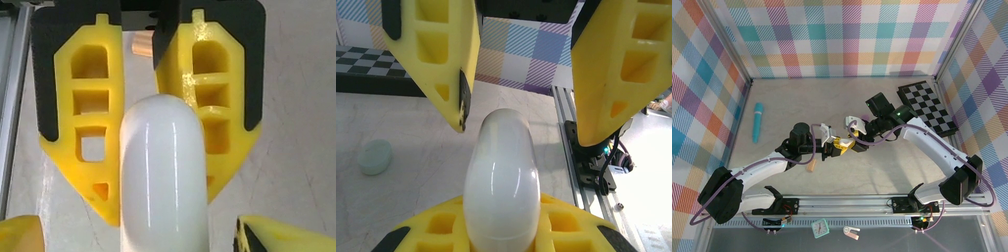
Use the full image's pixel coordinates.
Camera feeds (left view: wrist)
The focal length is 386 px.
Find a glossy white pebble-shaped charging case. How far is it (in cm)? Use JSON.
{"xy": [162, 198], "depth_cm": 9.2}
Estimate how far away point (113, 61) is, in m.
0.110
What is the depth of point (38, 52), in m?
0.108
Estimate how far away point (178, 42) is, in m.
0.111
